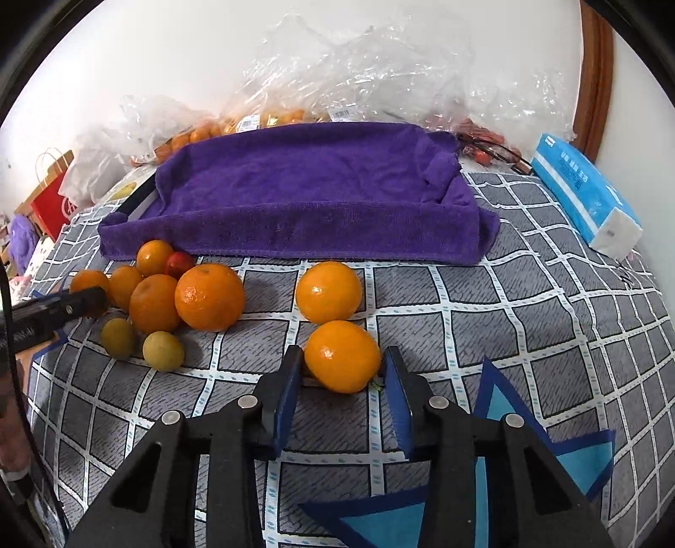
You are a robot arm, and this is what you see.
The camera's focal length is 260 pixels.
In this image, the depth of the grey checked cloth near (506, 321) is roughly 5.0 inches.
The surface at (485, 195) appears at a camera distance of 8.8 inches.
The smaller round orange near (342, 356) lies at roughly 3.9 inches from the camera.
The z-distance from the camera to the surface at (309, 140) is 11.4 inches.
By my estimate, the surface at (465, 213) is 5.7 inches from the camera.
The range from the camera to the surface at (220, 251) is 6.7 inches.
The difference in camera distance, the surface at (191, 99) minus the surface at (422, 323), is 9.6 inches.
